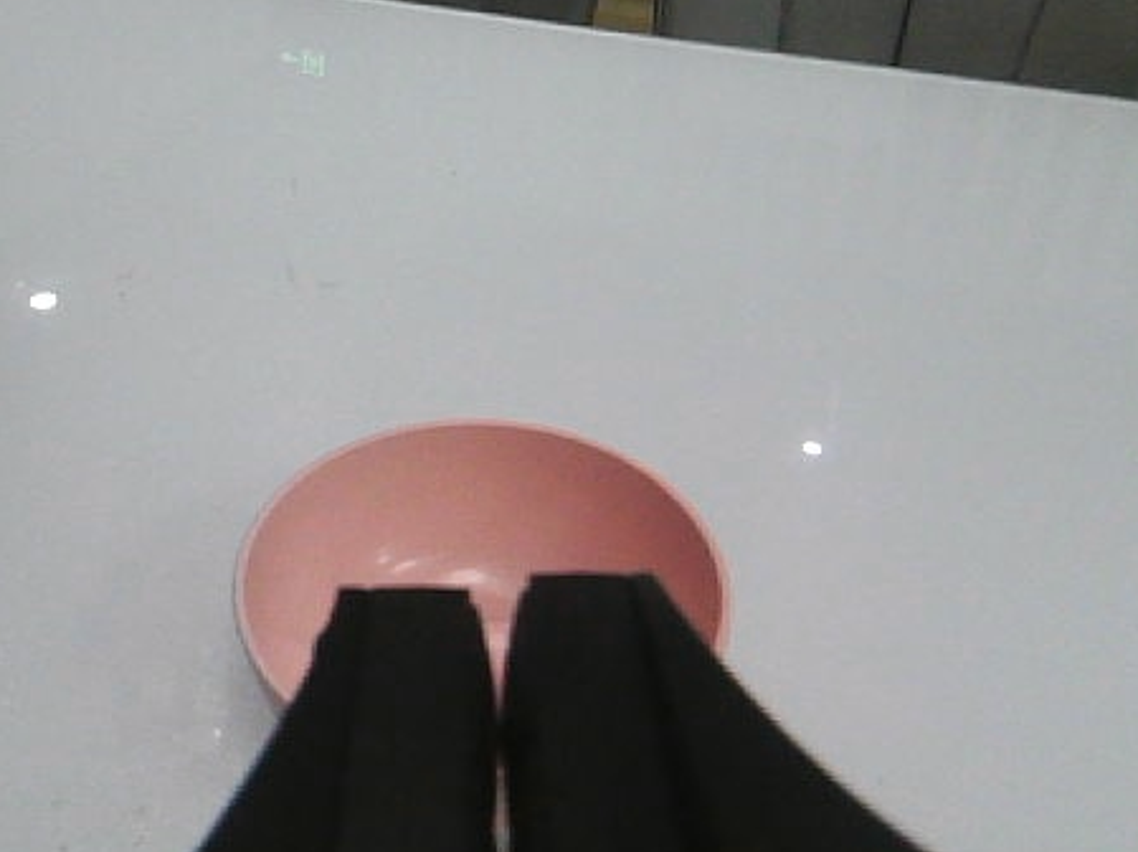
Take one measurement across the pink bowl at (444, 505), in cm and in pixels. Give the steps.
Real span ≈ 13.6 cm
Edge pixels: (239, 574), (701, 524)
Span in pixels = √((701 - 239)² + (574 - 524)²) = 465 px
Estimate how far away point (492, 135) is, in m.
0.734
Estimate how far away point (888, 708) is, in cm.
38.6
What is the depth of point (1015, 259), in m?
0.632
